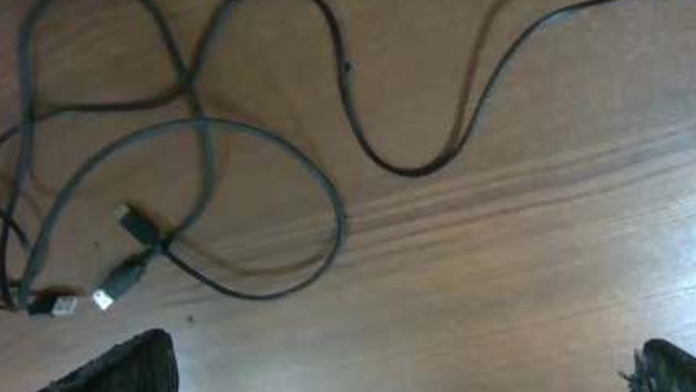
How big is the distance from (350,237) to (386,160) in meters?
0.054

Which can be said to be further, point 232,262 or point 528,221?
point 232,262

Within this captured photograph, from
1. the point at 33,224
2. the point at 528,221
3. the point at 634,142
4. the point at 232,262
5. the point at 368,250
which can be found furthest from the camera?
the point at 33,224

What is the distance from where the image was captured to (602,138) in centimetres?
27.0

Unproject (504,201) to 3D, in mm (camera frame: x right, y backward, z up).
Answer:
(89, -294, -3)

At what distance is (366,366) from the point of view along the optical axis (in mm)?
353

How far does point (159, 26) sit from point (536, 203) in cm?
23.5

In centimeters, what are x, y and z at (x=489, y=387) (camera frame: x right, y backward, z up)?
(9.1, -33.7, -12.3)

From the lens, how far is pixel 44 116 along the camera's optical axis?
0.345 meters

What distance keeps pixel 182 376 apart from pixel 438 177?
233 mm

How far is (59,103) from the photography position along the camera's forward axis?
340 mm

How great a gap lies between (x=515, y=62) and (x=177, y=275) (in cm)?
25.0

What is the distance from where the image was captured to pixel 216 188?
0.335 m

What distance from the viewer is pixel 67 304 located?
1.272 feet

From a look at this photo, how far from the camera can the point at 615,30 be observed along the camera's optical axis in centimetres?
25.1

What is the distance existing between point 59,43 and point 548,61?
0.280m

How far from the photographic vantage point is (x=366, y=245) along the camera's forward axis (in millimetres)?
324

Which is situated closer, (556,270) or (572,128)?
(572,128)

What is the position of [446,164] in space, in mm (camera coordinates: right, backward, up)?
(56, -295, 18)

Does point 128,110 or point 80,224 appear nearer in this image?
point 128,110

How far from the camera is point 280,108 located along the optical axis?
0.308 meters

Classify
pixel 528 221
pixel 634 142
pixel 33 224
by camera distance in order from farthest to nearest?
pixel 33 224, pixel 528 221, pixel 634 142

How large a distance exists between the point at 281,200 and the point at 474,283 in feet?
0.414
